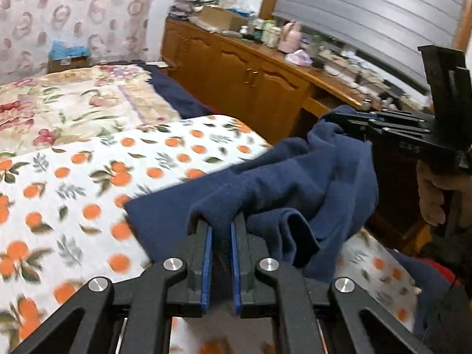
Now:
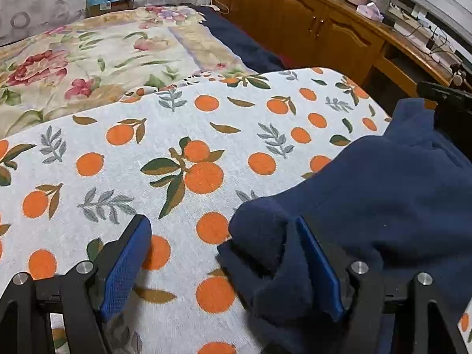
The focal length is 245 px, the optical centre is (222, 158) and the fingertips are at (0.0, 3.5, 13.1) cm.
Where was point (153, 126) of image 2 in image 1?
[97, 154]
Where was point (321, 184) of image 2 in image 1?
[193, 184]
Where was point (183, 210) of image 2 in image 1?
[108, 193]
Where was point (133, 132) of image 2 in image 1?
[85, 158]
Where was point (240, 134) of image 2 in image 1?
[145, 158]
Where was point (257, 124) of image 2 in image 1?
[156, 153]
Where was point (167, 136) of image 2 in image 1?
[104, 159]
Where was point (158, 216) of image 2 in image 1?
[95, 196]
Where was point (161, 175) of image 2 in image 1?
[99, 178]
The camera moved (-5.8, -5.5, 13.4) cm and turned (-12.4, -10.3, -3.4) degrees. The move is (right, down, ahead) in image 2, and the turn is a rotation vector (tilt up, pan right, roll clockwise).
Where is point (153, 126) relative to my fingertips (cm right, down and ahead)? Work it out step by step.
In image 1: (97, 154)
Lens distortion: large, but it mostly cancels out here
Corrected for the turn = (97, 154) rotated by (12.4, 10.3, 3.4) degrees = (148, 96)
Parallax in y = 96 - 126 = -30 px
Pixels from centre = 96 - 158 = -62 px
Depth = (focal length · move down - pixels from centre · move ahead) / parallax = (245 · (-5.5) - (-62) · 13.4) / (-30) = (-1347.5 - (-830.8)) / (-30) = -516.7 / (-30) = 17.2 cm
Right of the camera = (x - centre x) · depth / focal length = (153 - 222) · 17.2 / 245 = -4.8 cm
Down from the camera = (y - centre y) · depth / focal length = (126 - 158) · 17.2 / 245 = -2.2 cm
From the fingertips = (right, down, depth) - fingertips = (-4.8, -2.2, 17.2) - (0.0, 3.5, 13.1) = (-4.8, -5.7, 4.1) cm
Between the fingers? no
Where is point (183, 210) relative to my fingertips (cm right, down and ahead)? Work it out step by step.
In image 1: (108, 193)
Lens distortion: large, but it mostly cancels out here
Corrected for the turn = (108, 193) rotated by (12.4, 10.3, 3.4) degrees = (158, 134)
Parallax in y = 134 - 210 = -76 px
Pixels from centre = 134 - 158 = -24 px
Depth = (focal length · move down - pixels from centre · move ahead) / parallax = (245 · (-5.5) - (-24) · 13.4) / (-76) = (-1347.5 - (-321.6)) / (-76) = -1025.9 / (-76) = 13.5 cm
Right of the camera = (x - centre x) · depth / focal length = (183 - 222) · 13.5 / 245 = -2.1 cm
Down from the camera = (y - centre y) · depth / focal length = (210 - 158) · 13.5 / 245 = 2.9 cm
From the fingertips = (right, down, depth) - fingertips = (-2.1, 2.9, 13.5) - (0.0, 3.5, 13.1) = (-2.1, -0.6, 0.4) cm
Between the fingers? maybe
